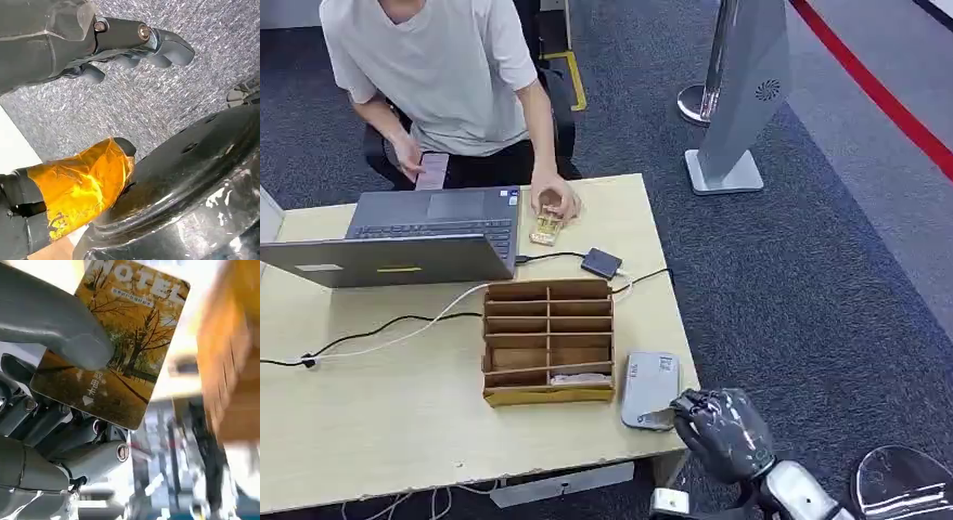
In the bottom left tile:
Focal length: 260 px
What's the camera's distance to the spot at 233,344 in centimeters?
23.3 cm
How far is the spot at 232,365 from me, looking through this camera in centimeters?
24.0 cm
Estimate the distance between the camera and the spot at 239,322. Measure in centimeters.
21.7 cm
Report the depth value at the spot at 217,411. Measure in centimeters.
30.3 cm
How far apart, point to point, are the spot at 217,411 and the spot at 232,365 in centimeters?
7.9 cm
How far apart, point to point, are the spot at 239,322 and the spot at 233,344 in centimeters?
2.2 cm
